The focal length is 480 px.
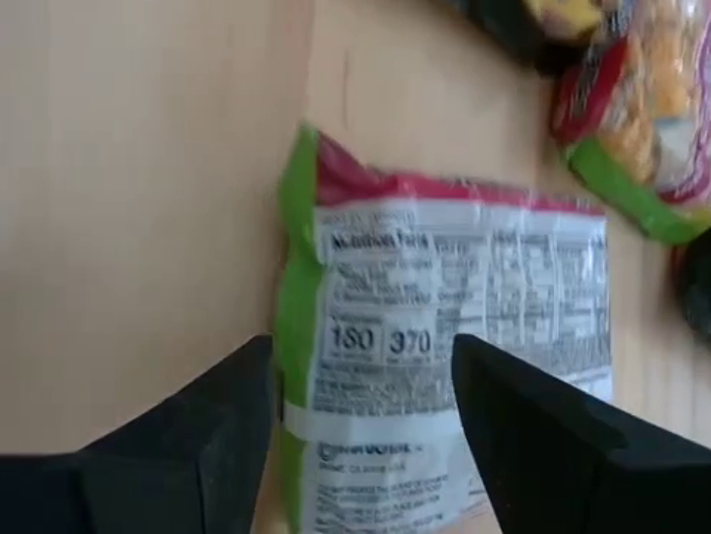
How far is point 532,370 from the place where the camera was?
0.087 m

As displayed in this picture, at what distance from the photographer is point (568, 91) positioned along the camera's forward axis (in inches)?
8.15

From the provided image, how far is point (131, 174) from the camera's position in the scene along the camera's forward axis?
119 mm

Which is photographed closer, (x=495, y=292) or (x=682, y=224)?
(x=495, y=292)

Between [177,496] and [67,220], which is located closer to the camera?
[177,496]

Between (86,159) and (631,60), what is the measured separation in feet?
0.661

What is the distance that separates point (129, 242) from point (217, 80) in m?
0.052

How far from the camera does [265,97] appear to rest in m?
0.141

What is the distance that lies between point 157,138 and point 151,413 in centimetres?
8.3

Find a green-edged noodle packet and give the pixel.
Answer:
(448, 349)

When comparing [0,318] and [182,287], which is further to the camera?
[182,287]

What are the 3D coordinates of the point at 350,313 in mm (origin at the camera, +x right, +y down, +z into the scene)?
(-2, 12, 120)

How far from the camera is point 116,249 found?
0.380ft

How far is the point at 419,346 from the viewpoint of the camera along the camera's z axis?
0.410 feet

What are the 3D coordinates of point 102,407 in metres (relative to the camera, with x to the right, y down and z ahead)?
(-0.062, 0.034, 0.112)

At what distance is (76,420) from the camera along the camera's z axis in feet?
0.357

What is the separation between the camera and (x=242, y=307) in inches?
5.27

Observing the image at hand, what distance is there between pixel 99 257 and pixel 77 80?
4.4 centimetres
